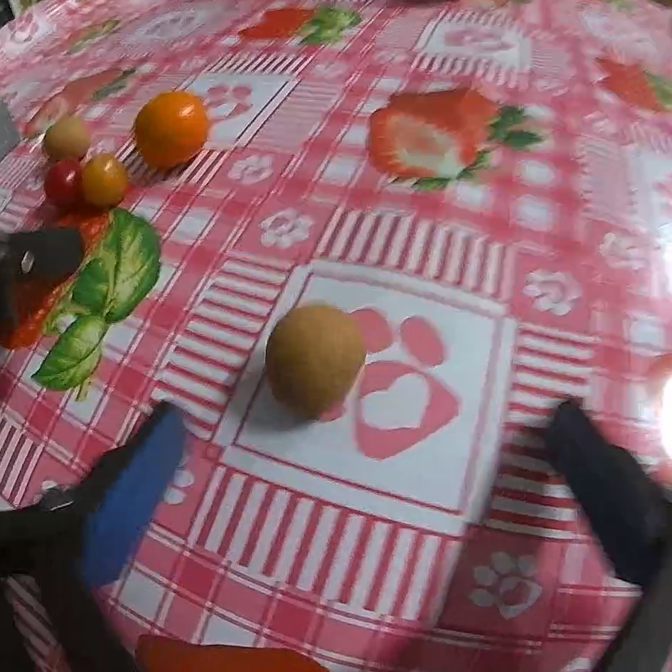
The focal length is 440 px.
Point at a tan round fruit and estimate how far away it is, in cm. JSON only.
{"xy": [314, 353], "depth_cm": 10.0}
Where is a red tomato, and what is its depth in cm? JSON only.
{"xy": [62, 182], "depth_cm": 16.0}
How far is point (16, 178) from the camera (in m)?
0.192
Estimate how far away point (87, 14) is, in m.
0.384
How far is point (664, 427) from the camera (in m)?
0.109
